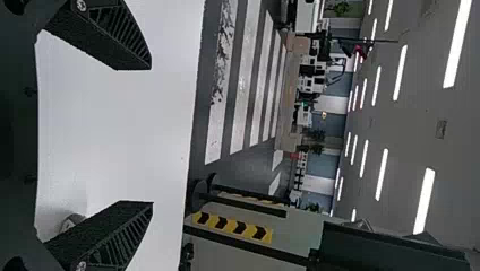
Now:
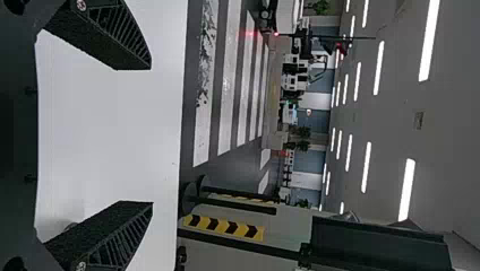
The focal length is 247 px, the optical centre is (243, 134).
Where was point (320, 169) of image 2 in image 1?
[333, 174]
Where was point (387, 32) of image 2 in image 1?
[410, 36]
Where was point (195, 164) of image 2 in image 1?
[206, 162]
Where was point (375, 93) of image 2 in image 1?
[394, 98]
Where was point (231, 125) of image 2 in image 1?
[245, 125]
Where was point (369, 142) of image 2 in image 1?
[386, 149]
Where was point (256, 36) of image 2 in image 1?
[274, 37]
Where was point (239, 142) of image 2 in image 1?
[252, 142]
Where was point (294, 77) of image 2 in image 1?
[311, 79]
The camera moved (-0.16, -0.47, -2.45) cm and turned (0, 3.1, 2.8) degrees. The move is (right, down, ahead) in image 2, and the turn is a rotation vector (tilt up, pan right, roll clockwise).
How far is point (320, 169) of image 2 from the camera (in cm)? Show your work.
In image 1: (333, 174)
Lens distortion: small
Corrected for the turn = (333, 174) rotated by (0, -3.1, -2.8) degrees = (320, 169)
Shift in x = 320 - 320 = 0 px, too small to triangulate
Depth ~ 1276.4 cm
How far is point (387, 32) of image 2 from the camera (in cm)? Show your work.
In image 1: (410, 36)
Lens distortion: small
Corrected for the turn = (410, 36) rotated by (0, -3.1, -2.8) degrees = (386, 32)
Shift in x = 386 - 387 = -1 px, too small to triangulate
Depth ~ 547.3 cm
